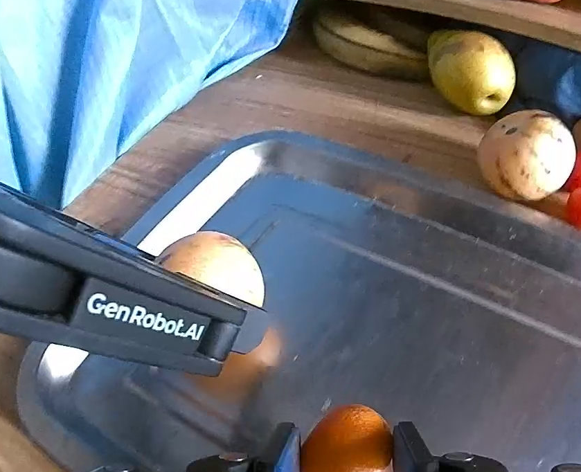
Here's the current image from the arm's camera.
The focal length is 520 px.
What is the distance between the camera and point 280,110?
13.2in

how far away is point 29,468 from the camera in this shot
7.1in

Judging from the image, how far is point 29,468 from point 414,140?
10.5in

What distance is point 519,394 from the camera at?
7.1in

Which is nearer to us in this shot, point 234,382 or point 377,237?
point 234,382

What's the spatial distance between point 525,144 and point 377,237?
3.3in

